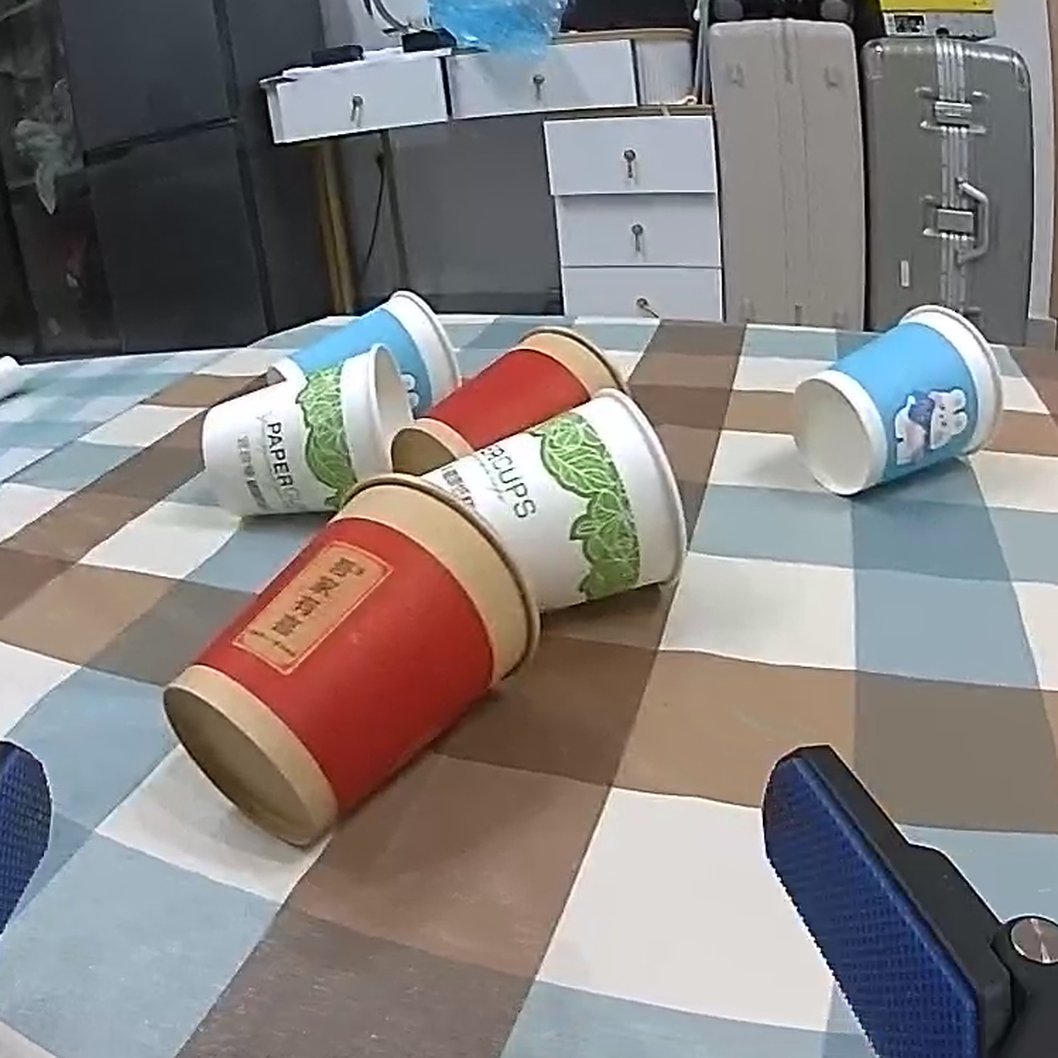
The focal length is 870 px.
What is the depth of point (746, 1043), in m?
0.143
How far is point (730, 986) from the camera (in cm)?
15.6
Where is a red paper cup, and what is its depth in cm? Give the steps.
Position in the image: (401, 613)
Edge pixels: (275, 581), (434, 739)
Size in the image = √((434 - 275)² + (739 - 581)²) = 224 px
Physical size ≈ 5.8 cm
Depth = focal length · physical size / size in the image = 870 · 5.8 / 224 = 22.5 cm
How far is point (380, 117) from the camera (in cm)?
174.5
